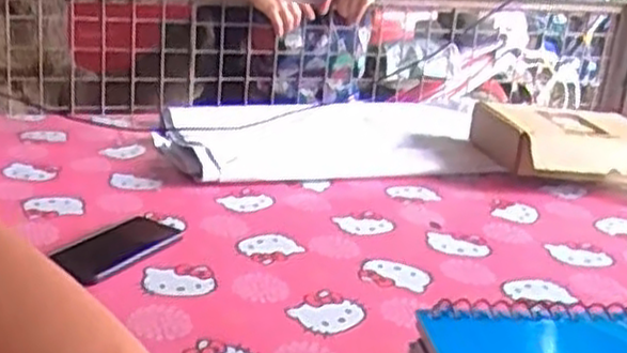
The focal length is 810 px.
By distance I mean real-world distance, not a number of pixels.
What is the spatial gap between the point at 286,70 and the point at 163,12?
0.280m

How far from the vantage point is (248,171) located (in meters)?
1.166

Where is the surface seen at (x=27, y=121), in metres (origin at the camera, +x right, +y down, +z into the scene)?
(-0.493, -0.095, 1.361)

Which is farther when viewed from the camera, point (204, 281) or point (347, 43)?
point (347, 43)

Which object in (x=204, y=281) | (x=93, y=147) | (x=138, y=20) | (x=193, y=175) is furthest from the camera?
(x=138, y=20)

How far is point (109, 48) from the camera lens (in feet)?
4.735

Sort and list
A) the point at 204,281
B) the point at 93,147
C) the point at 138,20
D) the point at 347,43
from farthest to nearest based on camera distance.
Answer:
the point at 347,43, the point at 138,20, the point at 93,147, the point at 204,281

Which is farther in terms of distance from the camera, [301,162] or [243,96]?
[243,96]

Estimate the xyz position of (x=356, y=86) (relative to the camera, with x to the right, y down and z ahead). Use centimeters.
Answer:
(9.1, -19.3, 173.2)

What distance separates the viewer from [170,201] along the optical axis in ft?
3.557

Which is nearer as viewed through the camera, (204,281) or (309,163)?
(204,281)

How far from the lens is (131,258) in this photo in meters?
0.915

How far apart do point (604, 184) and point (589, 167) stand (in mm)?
35

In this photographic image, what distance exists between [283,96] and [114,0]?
0.390 meters

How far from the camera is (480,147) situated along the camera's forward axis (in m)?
1.427

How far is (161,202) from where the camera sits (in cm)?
107.5

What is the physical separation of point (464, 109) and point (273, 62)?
38.5 cm

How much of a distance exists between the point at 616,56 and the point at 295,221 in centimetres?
113.9

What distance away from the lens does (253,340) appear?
2.499 ft

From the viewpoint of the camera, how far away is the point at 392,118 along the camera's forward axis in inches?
59.48

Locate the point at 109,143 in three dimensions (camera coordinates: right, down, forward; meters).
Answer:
(-0.331, -0.053, 1.292)

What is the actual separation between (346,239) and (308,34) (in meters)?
0.695

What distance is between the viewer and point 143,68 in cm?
151.0
